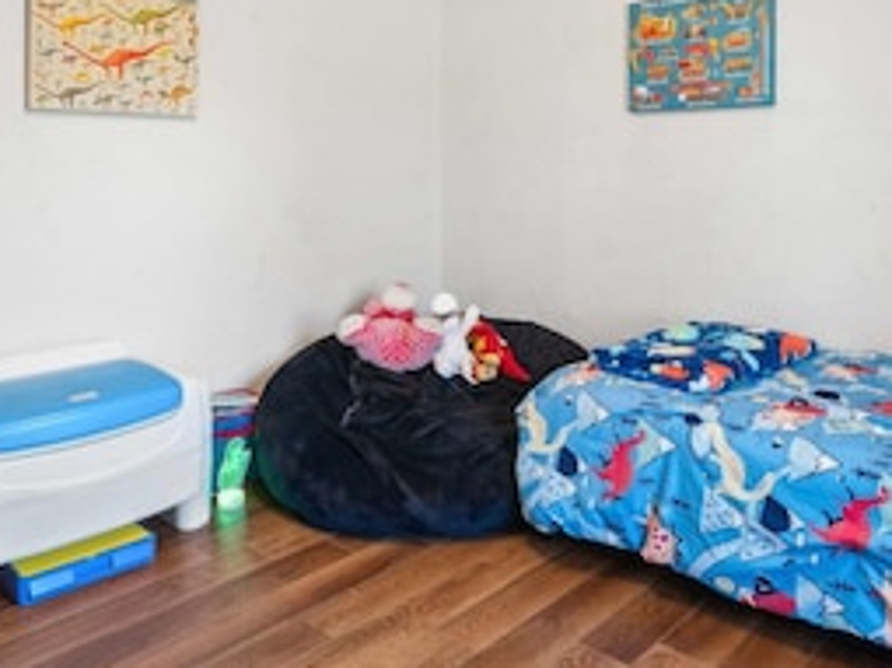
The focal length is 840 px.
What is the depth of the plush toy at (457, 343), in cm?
297.9
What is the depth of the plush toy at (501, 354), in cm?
302.1
